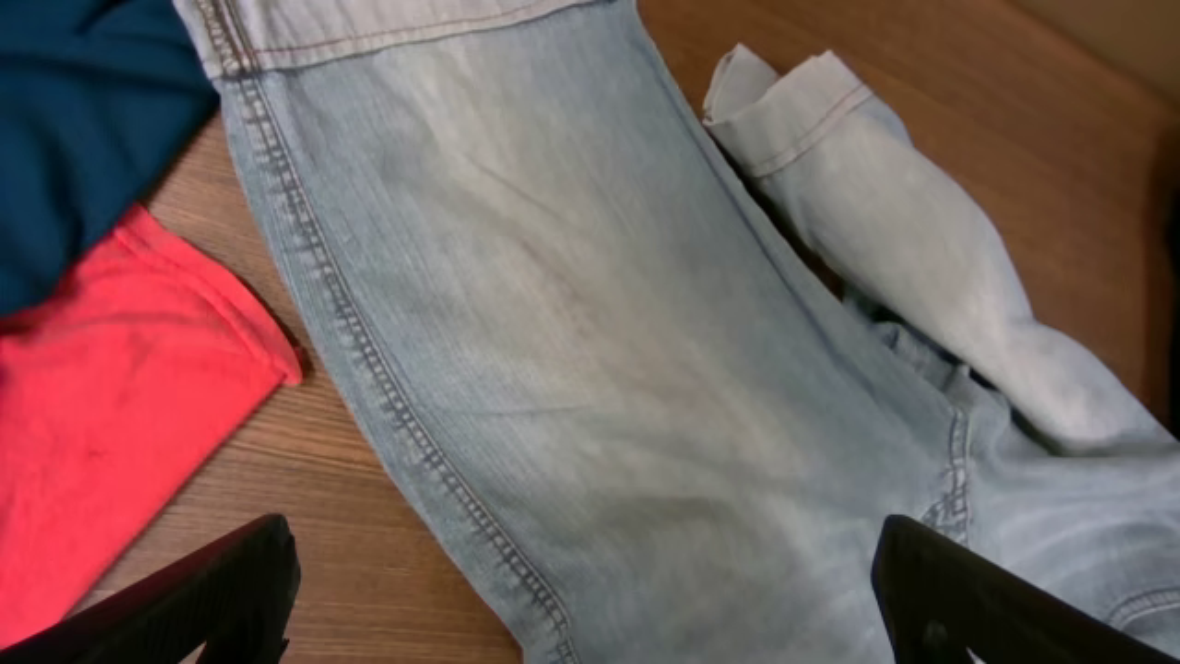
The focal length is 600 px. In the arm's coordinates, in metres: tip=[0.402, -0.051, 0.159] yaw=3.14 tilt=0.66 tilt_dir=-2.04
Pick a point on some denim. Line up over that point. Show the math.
Denim: pixel (657, 434)
Going straight down, the gripper lands at: (454, 456)
Error right in the picture ≈ 0.096 m
Error up in the picture ≈ 0.009 m
Picture right, in the arm's axes = (cos(yaw), sin(yaw)) = (cos(3.14), sin(3.14)) = (-1.000, 0.002)
Picture up, in the arm's axes = (-sin(yaw), cos(yaw)) = (-0.002, -1.000)
Move = error right × picture right + error up × picture up = 0.096 × (-1.000, 0.002) + 0.009 × (-0.002, -1.000) = (-0.096, -0.009) m
New position = tip + move = (0.402, -0.051) + (-0.096, -0.009) = (0.306, -0.060) m
Length of the move = √((-0.096)² + (-0.009)²) = 0.096 m
Already lined up (within 0.02 m)? 0.096 ≥ 0.02, so no
